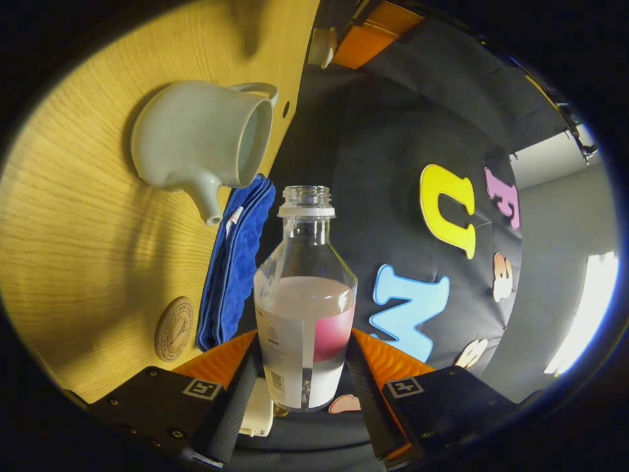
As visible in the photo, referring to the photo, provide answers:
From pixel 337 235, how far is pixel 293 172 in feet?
0.78

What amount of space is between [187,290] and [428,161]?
783 mm

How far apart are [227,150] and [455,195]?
0.77 m

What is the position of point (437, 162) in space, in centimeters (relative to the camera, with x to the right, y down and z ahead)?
(44.9, -30.2, 62.6)

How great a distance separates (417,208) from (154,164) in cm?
65.3

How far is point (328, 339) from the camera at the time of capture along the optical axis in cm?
9.4

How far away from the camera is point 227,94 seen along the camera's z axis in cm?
7.1

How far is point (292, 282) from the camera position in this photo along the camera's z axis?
9.5 cm

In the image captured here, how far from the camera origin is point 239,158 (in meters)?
0.12

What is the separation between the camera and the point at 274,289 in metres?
0.10

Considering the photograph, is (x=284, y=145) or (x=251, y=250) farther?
(x=284, y=145)

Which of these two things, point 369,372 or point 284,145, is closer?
point 369,372

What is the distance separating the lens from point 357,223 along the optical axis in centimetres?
55.7

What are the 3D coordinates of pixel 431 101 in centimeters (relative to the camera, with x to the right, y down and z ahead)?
(56.8, -72.1, 67.8)

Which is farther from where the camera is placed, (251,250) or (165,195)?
(251,250)

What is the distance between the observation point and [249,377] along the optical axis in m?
0.09

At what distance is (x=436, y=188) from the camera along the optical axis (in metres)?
0.61

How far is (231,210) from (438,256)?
1.976 feet

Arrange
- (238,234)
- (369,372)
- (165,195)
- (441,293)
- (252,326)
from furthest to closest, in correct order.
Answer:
1. (441,293)
2. (252,326)
3. (238,234)
4. (165,195)
5. (369,372)

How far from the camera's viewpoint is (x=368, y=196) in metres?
0.57

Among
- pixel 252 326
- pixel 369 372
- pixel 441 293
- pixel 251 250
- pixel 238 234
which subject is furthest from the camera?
pixel 441 293

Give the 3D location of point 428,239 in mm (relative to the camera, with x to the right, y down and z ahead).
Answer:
(354, 11, 583)

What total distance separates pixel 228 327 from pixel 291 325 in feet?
0.98
